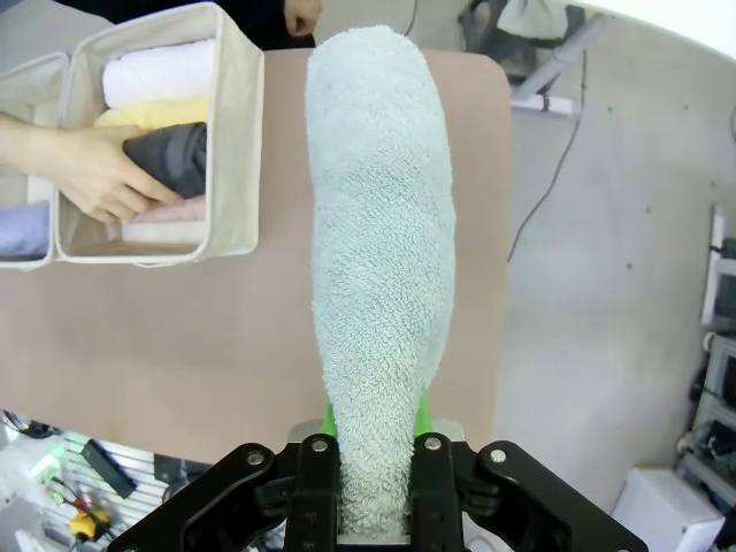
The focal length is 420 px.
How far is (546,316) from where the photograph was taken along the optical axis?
4.771 ft

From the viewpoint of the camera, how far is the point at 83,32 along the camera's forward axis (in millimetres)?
1283

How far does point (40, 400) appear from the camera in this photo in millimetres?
580

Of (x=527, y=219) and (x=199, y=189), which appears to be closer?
(x=199, y=189)

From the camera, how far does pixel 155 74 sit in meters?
0.426

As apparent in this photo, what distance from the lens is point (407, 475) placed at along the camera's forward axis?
0.101 metres

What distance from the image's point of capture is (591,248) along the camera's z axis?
1.412 metres

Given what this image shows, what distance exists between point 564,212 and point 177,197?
1.359m

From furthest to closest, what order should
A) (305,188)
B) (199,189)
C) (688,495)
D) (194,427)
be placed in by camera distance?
(688,495), (194,427), (305,188), (199,189)

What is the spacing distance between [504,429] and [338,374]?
1.602 metres

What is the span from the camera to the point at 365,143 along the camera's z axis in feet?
0.426

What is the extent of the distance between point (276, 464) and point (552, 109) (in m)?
1.563

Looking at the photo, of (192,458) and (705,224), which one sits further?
(705,224)

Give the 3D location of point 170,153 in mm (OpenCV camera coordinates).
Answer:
(-199, -134, 376)

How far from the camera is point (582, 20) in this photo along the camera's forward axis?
0.883 meters

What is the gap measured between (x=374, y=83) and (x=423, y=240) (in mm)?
59

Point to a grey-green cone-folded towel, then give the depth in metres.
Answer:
(378,263), 0.120 metres

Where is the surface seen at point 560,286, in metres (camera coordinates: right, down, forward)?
(0.712, 0.001, 1.437)
